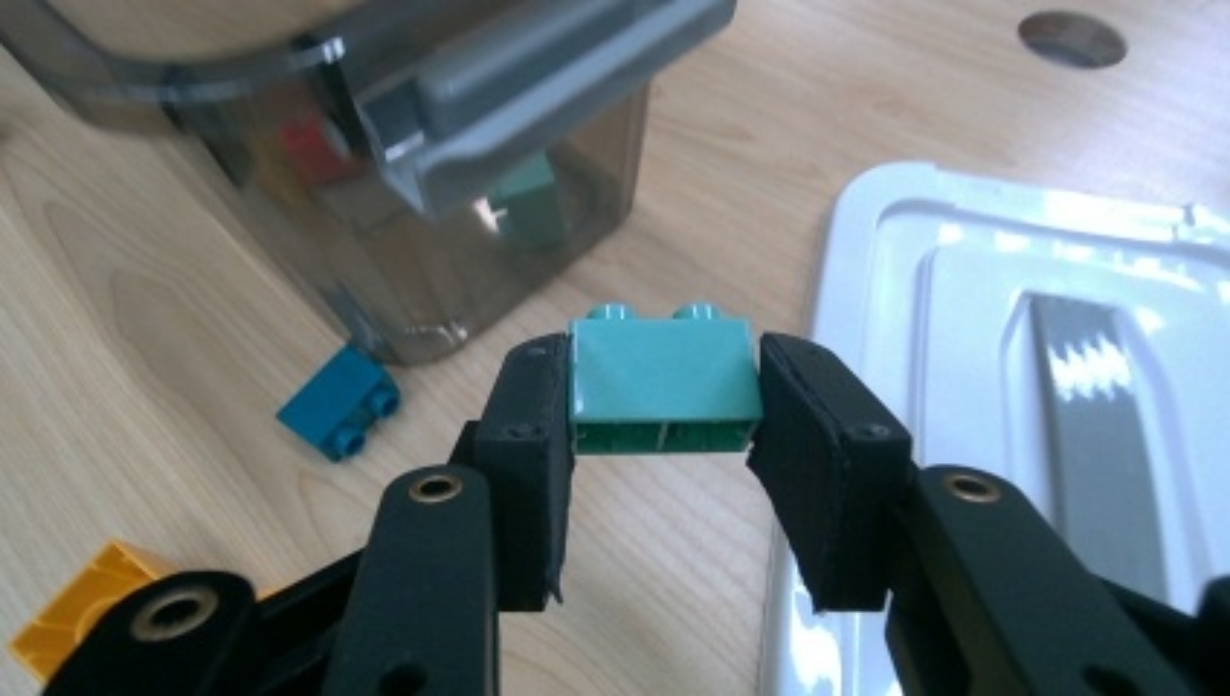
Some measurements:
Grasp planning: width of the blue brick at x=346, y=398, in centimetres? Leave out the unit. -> 3.0
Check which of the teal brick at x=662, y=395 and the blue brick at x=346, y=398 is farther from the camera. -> blue brick
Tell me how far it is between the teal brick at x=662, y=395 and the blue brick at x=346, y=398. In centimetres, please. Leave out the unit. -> 13.7
